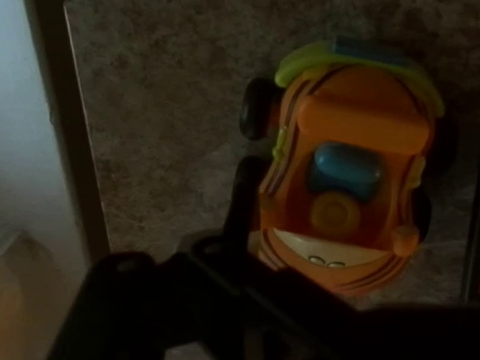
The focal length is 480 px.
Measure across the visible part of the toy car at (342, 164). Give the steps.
Actual span ≈ 8.5 cm
Edge pixels: (241, 129), (424, 192)
Span in the image = √((424 - 241)² + (192 - 129)²) = 194 px
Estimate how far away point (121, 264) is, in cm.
10.6
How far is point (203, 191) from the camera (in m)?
0.27
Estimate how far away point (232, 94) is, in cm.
24.0
